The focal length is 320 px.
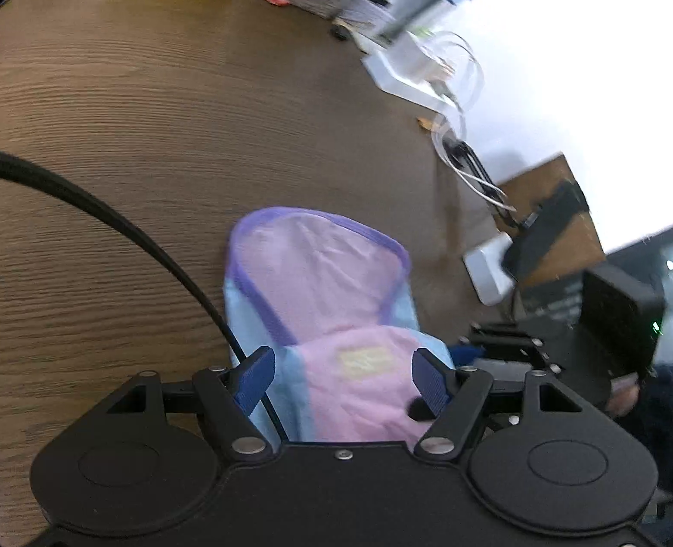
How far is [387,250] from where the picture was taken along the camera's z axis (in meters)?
0.296

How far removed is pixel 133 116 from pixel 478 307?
0.427m

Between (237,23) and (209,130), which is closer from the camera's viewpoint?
(209,130)

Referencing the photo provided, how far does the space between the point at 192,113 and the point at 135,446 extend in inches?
9.69

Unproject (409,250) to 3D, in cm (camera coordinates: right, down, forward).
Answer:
(7.4, -2.4, 32.5)

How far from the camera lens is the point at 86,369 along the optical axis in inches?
4.86

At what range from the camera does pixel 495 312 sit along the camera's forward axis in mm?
426

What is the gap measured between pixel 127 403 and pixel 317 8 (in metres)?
0.545

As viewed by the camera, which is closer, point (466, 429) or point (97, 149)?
point (466, 429)

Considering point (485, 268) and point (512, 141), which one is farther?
point (512, 141)

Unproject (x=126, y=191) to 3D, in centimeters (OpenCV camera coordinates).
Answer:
(-13.1, -5.1, 16.9)

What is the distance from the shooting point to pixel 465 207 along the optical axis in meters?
0.464

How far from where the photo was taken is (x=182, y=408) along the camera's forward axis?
0.082 m

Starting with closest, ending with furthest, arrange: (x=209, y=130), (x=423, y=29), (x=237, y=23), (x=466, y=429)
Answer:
(x=466, y=429) → (x=209, y=130) → (x=237, y=23) → (x=423, y=29)

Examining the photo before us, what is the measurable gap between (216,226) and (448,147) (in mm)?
460

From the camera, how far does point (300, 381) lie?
197 millimetres

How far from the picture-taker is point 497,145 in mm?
1071

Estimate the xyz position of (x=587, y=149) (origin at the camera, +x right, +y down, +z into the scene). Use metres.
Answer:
(0.905, -0.450, 0.859)

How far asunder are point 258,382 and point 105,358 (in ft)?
0.294

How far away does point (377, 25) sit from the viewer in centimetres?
45.9

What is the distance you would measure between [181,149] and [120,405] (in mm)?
191

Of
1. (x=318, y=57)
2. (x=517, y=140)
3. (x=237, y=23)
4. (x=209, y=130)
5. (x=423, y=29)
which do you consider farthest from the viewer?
(x=517, y=140)

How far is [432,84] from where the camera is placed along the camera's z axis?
0.510 m
